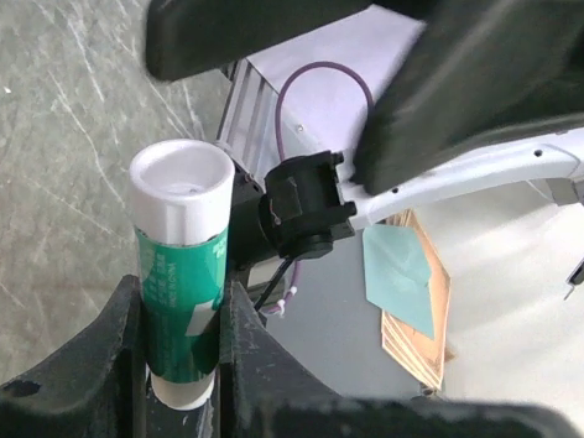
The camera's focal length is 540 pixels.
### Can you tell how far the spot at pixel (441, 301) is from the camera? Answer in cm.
Approximately 102.5 cm.

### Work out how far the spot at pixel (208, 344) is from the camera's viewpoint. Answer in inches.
Approximately 4.7 in.

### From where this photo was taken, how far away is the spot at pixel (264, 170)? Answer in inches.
Approximately 26.8 in.

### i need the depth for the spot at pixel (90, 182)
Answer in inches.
Approximately 17.3 in.

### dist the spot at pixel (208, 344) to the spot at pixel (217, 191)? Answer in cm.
Approximately 4.1 cm.

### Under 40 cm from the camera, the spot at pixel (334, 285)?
No.

